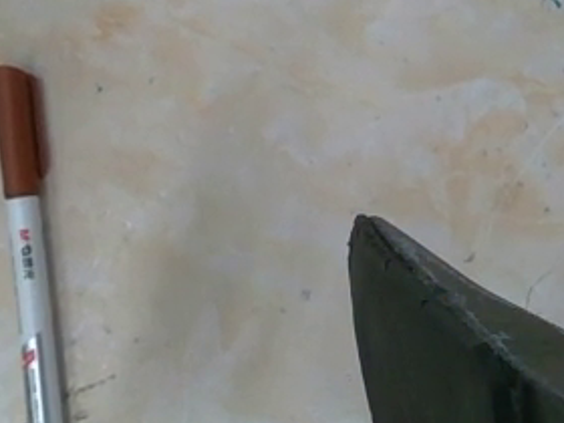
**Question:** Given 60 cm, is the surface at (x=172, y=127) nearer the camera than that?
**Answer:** yes

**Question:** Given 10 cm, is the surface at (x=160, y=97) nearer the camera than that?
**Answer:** no

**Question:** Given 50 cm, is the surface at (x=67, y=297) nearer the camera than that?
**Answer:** yes

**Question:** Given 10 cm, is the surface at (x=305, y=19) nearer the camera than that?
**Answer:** no

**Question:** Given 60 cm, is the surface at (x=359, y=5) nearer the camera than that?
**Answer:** yes

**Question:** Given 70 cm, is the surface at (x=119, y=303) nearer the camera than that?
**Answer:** yes

